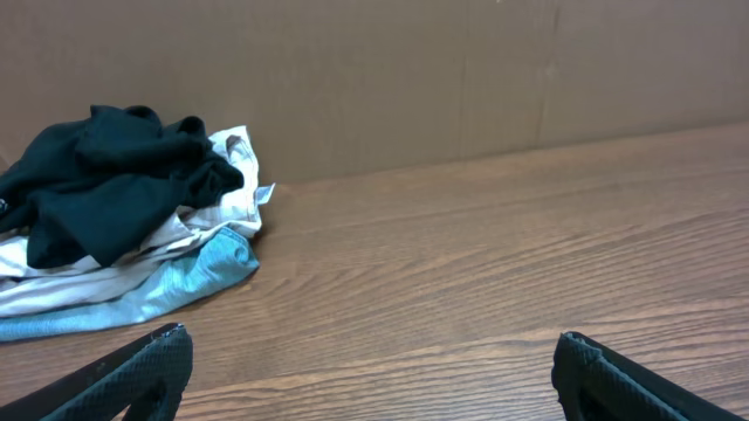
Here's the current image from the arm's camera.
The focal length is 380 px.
[request] distance left right from fingers to the white garment at (82, 282) in millimetres? A rough figure will do.
[reply] 262 mm left.
[request] Is the black cloth at (110, 168) less than 500 mm from the gripper's fingertips?
[reply] Yes.
[request] What lateral offset separates the blue cloth at (191, 276) from the gripper's fingertips in millimetres? A rough figure will do.
[reply] 176 mm left.
